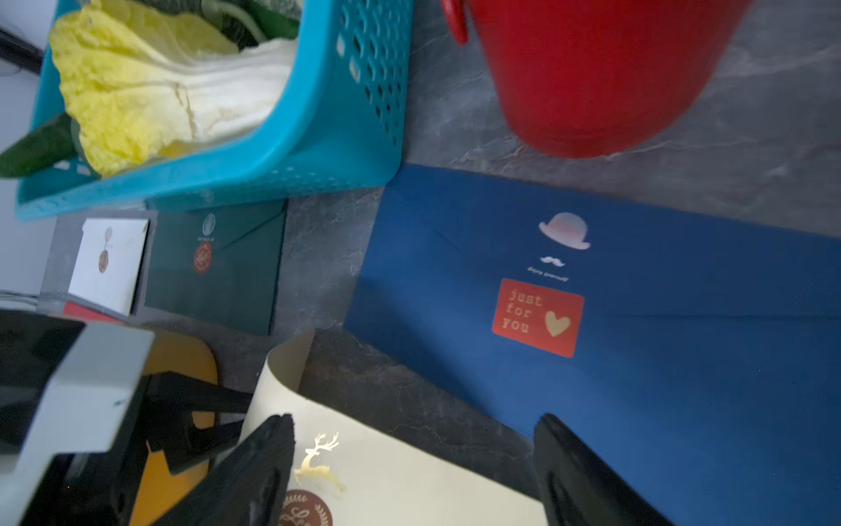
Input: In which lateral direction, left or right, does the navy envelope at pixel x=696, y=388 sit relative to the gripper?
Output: Right
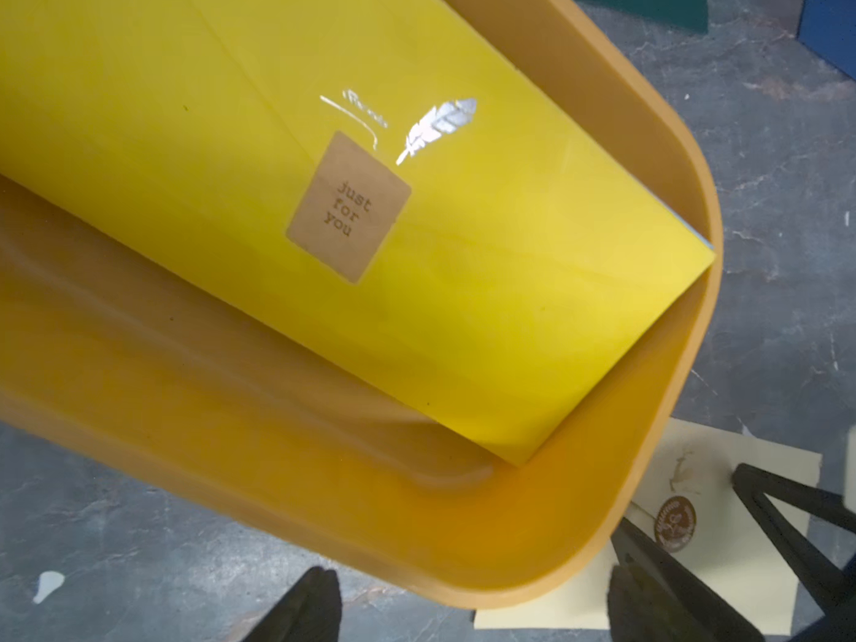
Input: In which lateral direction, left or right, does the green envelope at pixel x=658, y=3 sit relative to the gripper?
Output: Right
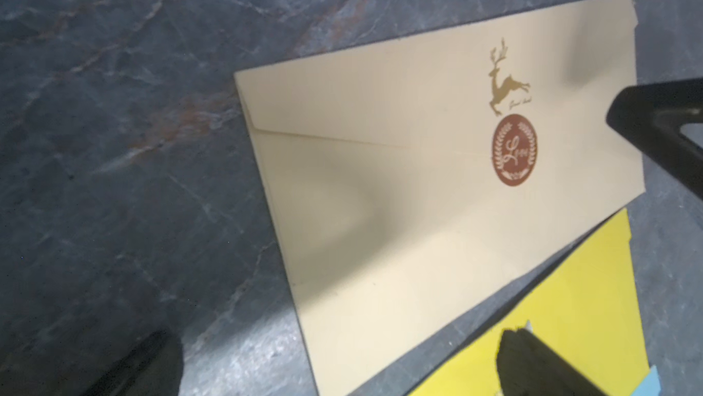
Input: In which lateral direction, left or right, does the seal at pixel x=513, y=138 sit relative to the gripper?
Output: Right
